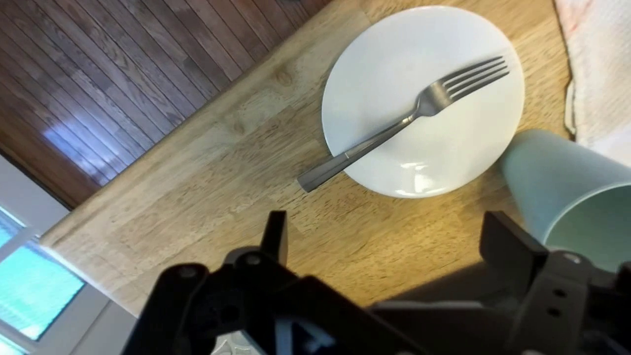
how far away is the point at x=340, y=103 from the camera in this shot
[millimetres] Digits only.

336

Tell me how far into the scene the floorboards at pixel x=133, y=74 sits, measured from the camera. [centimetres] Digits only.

133.5

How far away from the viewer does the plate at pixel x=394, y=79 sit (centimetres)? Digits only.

32.1

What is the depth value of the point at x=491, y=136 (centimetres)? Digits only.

32.9

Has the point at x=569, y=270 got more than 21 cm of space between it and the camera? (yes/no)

no

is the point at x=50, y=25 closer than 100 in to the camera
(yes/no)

yes

